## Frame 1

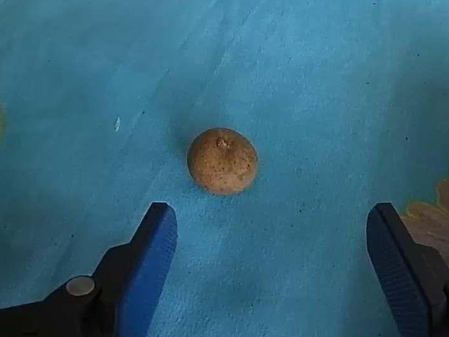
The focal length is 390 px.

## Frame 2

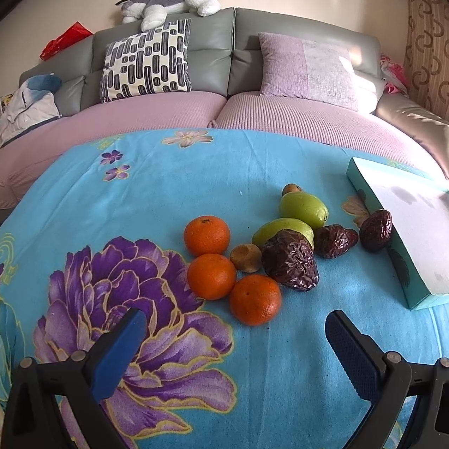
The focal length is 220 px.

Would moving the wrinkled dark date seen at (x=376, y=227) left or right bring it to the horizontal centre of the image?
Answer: left
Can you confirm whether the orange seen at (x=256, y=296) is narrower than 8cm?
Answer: yes
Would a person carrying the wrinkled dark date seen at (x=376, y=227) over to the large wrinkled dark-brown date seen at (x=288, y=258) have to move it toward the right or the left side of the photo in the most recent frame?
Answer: left
